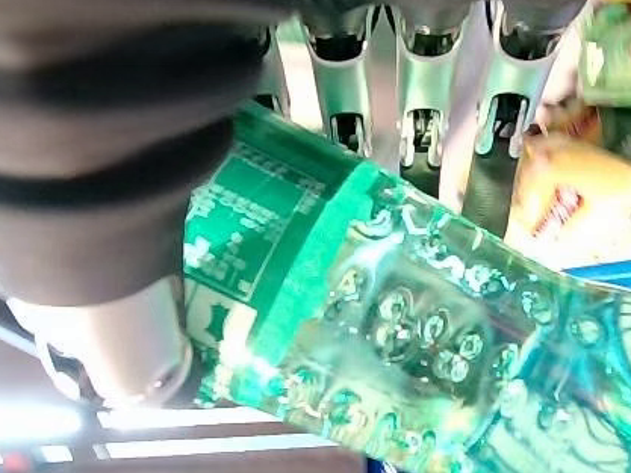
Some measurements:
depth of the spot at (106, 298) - 7.0 cm
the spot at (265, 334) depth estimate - 9.9 cm
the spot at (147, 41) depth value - 5.1 cm
